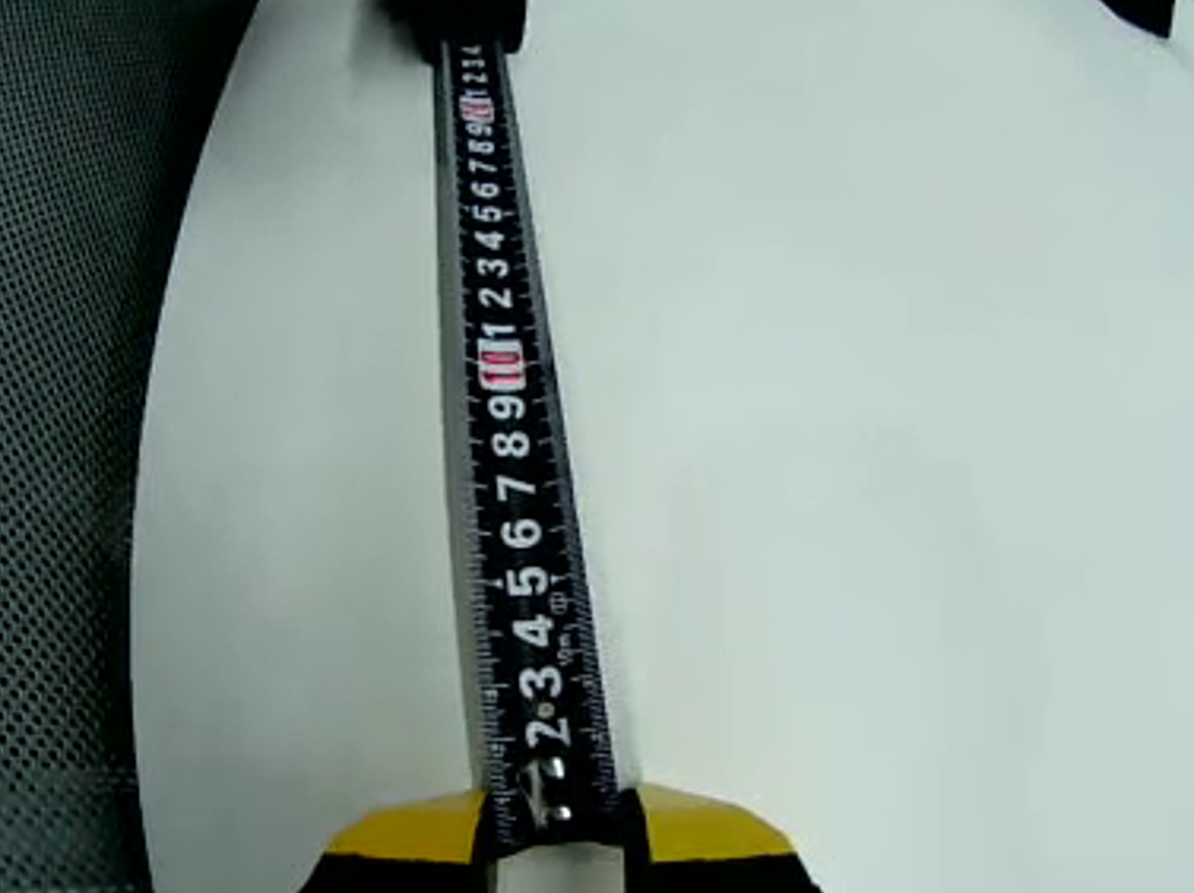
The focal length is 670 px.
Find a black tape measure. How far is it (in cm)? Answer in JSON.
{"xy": [549, 758], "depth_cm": 11.8}
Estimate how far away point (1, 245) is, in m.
0.146
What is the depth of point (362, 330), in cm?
17.1
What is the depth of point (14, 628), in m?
0.127
